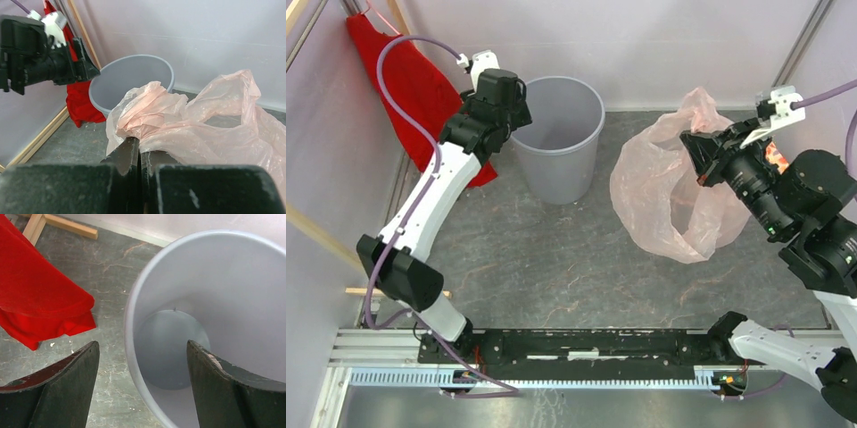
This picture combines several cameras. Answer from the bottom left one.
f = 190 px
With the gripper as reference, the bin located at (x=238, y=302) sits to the right.
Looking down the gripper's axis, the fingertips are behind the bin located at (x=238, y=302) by 142 mm.
